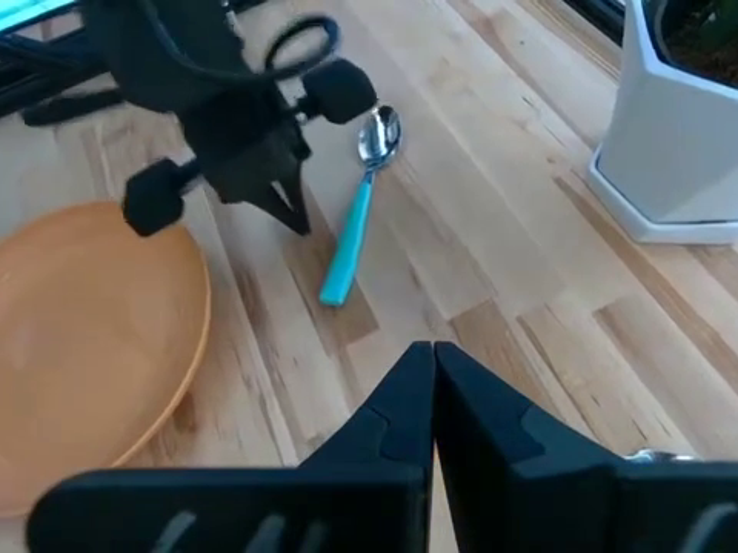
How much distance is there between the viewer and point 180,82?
0.842ft

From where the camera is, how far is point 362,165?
453 millimetres

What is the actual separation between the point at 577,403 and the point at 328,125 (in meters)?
0.333

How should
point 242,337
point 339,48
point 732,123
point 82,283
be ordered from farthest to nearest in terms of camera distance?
point 339,48 > point 82,283 > point 242,337 > point 732,123

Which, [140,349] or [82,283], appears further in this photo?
[82,283]

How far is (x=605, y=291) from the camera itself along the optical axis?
35.3 cm

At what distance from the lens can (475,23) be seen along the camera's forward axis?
0.521 m

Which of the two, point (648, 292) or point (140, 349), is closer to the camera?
point (648, 292)

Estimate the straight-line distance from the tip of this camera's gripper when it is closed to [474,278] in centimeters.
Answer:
27.7

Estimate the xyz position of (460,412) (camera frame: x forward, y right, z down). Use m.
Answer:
(0.078, 0.015, 0.022)

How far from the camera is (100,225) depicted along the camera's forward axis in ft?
1.502

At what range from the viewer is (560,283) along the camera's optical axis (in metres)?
0.362

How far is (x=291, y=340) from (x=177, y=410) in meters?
0.098

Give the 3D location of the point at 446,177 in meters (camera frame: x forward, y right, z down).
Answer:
(0.429, 0.067, -0.086)

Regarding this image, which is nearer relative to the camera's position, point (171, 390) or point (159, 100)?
point (159, 100)

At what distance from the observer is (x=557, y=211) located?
0.392 metres

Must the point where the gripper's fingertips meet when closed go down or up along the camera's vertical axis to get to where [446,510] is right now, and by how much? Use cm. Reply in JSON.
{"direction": "down", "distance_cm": 12.6}

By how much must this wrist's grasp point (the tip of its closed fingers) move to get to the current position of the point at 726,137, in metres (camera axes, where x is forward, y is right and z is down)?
(0.150, 0.177, -0.094)

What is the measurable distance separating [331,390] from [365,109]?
193mm

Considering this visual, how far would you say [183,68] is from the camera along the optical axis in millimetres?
250

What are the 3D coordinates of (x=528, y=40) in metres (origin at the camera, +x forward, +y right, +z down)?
(0.494, 0.160, -0.237)

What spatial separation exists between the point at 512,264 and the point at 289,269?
179 millimetres

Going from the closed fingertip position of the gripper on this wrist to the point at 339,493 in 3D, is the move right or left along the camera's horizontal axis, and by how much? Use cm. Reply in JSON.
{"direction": "left", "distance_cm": 1.7}

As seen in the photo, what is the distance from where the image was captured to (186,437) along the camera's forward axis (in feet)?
1.184

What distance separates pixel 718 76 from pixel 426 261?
21.8cm

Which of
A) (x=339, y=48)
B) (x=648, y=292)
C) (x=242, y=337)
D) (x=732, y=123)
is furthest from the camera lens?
(x=339, y=48)

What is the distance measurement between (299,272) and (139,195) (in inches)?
5.34
